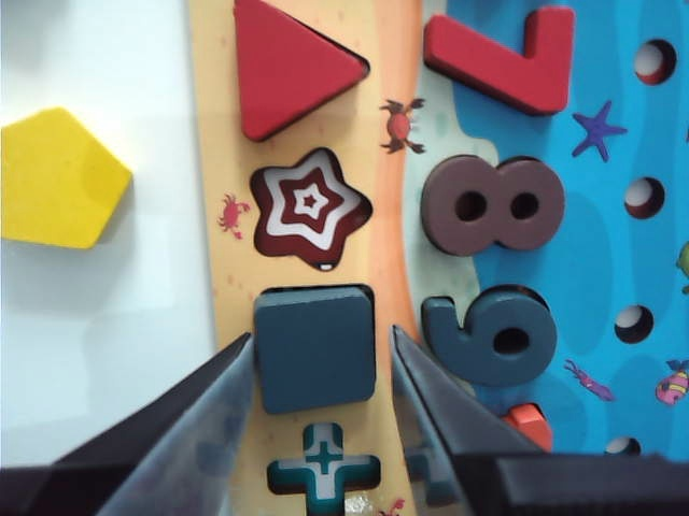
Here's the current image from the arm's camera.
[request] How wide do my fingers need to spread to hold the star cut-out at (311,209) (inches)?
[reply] I'd say 1.3 in.
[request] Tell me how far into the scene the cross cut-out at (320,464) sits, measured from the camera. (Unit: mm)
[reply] Maybe 154 mm.
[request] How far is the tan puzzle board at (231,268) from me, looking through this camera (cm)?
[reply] The camera is 14.1 cm from the tan puzzle board at (231,268).
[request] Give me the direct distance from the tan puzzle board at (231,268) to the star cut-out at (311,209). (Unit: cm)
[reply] Roughly 2.9 cm in a straight line.
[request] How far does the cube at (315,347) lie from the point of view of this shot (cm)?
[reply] The camera is 12.3 cm from the cube at (315,347).
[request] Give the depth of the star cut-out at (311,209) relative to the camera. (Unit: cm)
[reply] Approximately 14.2 cm.
